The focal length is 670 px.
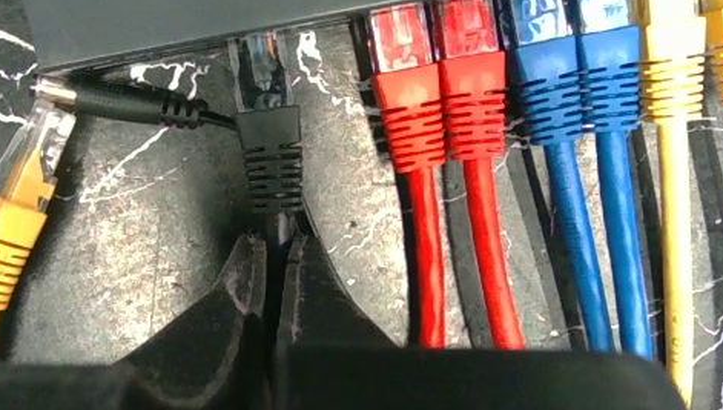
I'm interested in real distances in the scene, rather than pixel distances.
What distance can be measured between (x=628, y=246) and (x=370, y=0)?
7.7cm

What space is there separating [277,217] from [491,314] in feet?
0.166

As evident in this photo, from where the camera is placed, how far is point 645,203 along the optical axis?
0.163 metres

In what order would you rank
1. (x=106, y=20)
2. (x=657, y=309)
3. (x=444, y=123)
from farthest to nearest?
(x=657, y=309), (x=444, y=123), (x=106, y=20)

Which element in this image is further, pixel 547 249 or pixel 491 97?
pixel 547 249

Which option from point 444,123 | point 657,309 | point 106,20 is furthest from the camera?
point 657,309

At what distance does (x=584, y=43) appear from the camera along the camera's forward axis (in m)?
0.140

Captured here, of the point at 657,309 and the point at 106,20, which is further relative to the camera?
the point at 657,309

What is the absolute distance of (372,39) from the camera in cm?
13.4

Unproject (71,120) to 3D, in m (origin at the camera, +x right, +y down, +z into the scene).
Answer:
(-0.061, -0.018, 0.136)

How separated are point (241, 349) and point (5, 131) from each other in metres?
0.093

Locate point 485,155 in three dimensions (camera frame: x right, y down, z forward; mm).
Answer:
(26, -10, 142)

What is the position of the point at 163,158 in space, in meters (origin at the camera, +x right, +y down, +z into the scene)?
(-0.045, -0.010, 0.148)

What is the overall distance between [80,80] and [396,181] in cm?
7.3

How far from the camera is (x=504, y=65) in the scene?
13.9cm

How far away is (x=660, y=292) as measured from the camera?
16.7 cm

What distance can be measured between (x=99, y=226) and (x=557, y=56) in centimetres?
10.7

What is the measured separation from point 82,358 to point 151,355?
0.081 metres

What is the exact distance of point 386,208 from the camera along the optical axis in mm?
155

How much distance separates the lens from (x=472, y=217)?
145 mm

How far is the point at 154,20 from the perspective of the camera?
121 millimetres

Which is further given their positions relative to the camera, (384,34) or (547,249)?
(547,249)

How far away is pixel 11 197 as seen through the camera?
132 mm
